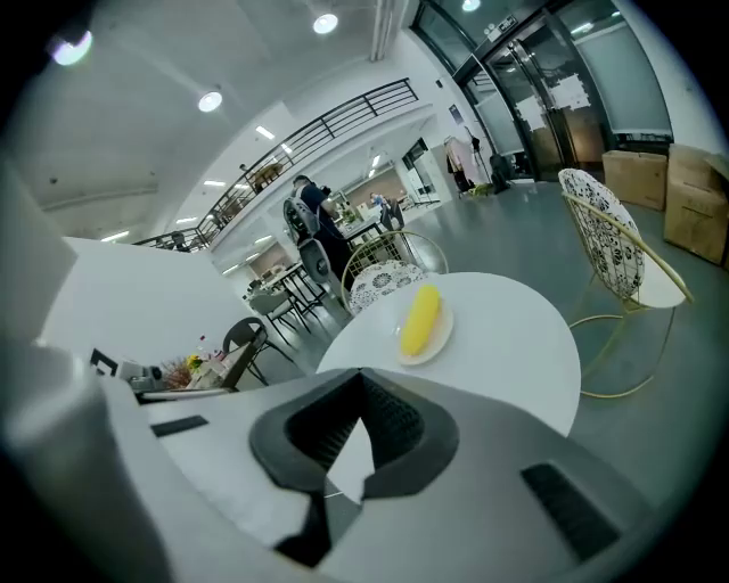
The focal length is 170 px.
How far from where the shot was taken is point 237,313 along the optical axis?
296.9 cm

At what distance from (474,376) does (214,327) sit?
3.403 meters

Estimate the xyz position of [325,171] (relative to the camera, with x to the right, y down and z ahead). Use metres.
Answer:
(-1.055, -3.205, 4.146)

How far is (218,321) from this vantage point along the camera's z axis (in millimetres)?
2433

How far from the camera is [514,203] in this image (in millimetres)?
2128

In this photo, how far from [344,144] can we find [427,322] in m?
4.905

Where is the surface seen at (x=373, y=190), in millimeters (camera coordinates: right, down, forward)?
(341, -3569, 5817)

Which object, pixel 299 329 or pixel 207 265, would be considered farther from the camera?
pixel 207 265

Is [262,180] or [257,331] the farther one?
[262,180]

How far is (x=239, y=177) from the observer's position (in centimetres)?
373.7

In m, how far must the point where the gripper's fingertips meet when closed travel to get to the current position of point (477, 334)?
0.252

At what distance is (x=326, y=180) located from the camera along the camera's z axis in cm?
463.9

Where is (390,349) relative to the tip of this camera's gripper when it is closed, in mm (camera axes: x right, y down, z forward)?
(62, 74, 239)

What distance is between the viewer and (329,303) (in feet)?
8.484

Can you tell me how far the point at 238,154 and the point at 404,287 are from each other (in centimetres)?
570.6

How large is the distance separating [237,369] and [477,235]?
9.518ft

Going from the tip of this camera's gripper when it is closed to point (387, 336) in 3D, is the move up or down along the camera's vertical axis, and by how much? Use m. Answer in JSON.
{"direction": "down", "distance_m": 0.057}

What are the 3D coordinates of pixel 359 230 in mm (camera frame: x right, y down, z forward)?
(-50, -658, 1911)

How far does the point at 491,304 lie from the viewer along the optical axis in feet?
0.932

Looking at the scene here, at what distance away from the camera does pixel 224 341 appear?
162.0 cm

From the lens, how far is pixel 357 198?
594.2 cm

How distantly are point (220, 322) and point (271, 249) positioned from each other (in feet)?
11.263

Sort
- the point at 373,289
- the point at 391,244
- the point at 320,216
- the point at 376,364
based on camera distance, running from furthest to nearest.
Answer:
the point at 391,244 → the point at 320,216 → the point at 373,289 → the point at 376,364

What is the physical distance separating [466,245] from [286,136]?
16.243ft

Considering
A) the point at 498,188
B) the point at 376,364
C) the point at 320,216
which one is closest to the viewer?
the point at 376,364

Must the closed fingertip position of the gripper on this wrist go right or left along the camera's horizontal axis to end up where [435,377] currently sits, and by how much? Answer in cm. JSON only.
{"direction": "right", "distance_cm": 11.9}
